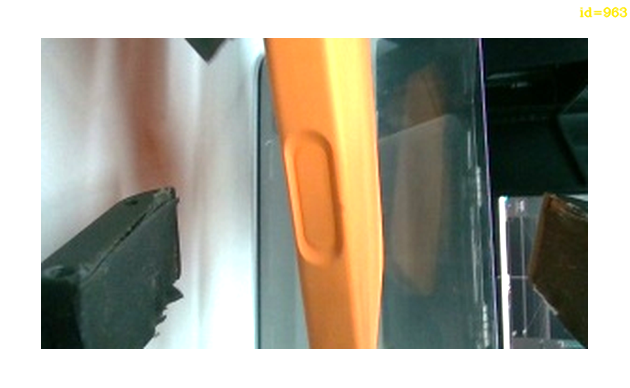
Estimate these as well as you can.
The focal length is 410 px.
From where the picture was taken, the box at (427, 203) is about 6.2 inches away.
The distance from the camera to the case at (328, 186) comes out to 2.8 inches.
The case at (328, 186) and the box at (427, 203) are 3.8 inches apart.
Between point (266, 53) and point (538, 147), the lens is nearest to point (266, 53).
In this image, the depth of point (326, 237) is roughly 2.9 inches.
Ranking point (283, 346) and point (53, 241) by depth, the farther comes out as point (283, 346).
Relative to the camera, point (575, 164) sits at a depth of 52.4 inches.
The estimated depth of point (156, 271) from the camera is 3.1 inches.
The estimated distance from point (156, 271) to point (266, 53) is 1.8 inches.
